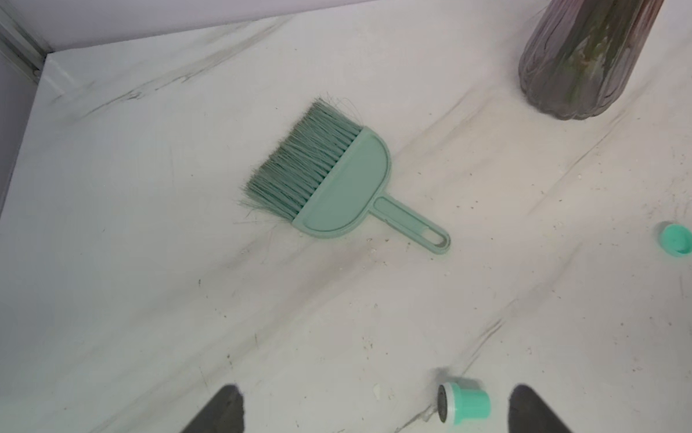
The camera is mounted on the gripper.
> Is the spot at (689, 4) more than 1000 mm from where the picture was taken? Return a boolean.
False
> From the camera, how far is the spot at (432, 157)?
386 mm.
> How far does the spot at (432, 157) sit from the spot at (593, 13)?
178 mm.
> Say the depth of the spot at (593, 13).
295 mm.
